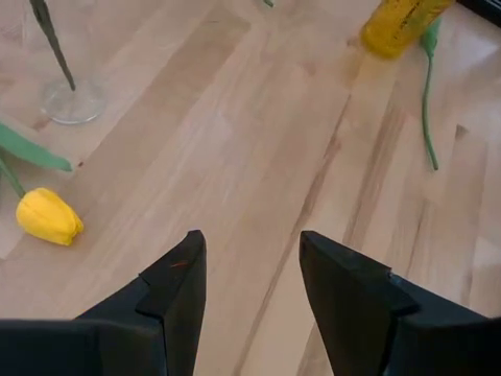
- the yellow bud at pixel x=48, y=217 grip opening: 4 centimeters
